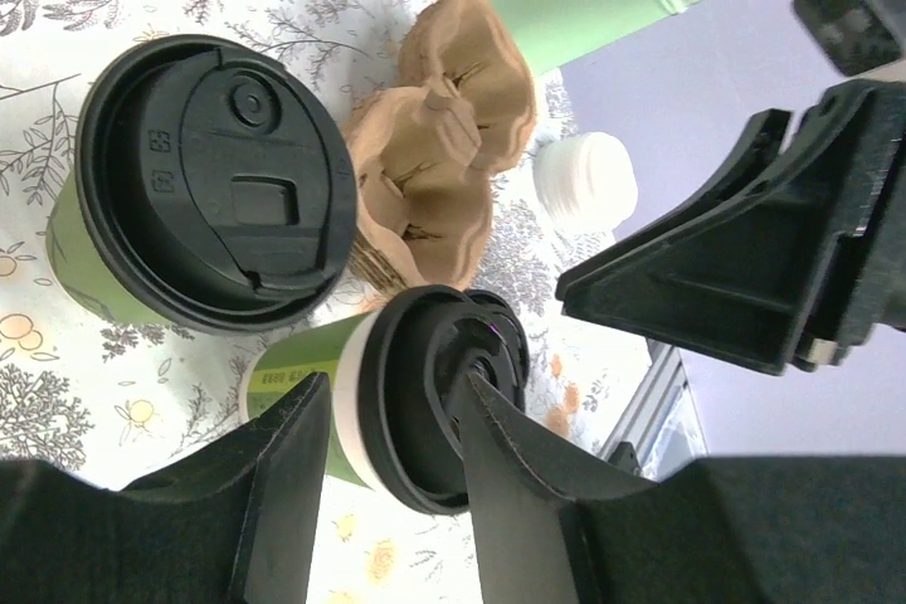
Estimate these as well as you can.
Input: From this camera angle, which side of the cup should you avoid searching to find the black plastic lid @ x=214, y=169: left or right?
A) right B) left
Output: A
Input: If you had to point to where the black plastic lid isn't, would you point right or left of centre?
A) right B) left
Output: A
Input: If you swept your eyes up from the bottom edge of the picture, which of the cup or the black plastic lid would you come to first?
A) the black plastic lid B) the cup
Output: B
